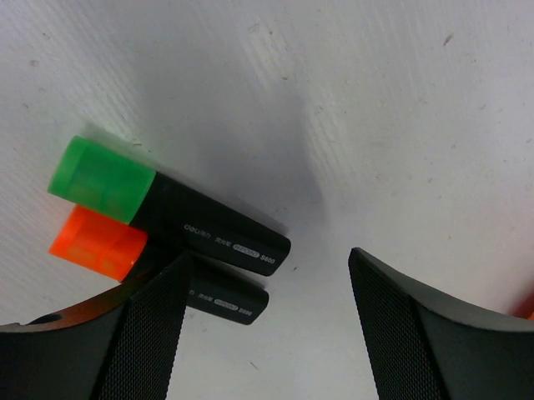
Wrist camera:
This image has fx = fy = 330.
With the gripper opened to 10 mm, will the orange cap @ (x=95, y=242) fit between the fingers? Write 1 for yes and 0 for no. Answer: 0
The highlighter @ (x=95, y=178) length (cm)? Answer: 10.2 cm
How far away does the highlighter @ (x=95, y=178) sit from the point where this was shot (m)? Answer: 0.122 m
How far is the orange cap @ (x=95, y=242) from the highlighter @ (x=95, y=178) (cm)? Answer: 2.9 cm
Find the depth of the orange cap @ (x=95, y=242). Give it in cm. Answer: 13.5 cm
